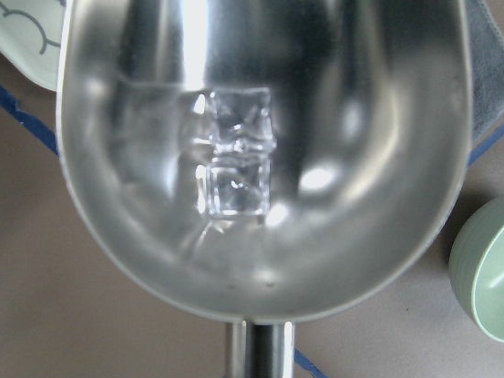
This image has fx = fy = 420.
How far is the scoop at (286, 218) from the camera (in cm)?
11.5
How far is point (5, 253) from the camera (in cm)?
28.7
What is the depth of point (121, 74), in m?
0.124
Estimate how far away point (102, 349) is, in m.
0.329
